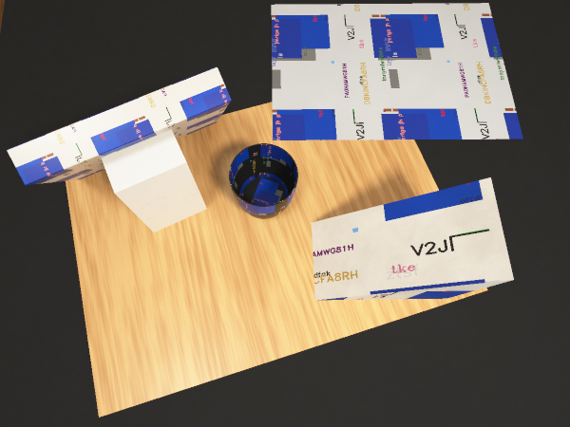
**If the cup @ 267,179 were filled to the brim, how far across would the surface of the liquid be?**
6.5 centimeters

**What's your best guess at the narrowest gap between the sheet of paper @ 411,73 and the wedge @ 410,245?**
10.1 centimeters

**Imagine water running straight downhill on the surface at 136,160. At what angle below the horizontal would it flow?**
0 deg

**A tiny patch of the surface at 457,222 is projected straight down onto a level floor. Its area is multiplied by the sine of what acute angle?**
48 deg

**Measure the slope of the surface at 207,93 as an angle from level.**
27 deg

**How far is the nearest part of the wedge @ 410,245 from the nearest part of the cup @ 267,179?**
3.3 centimeters

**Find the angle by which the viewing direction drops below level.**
72 deg

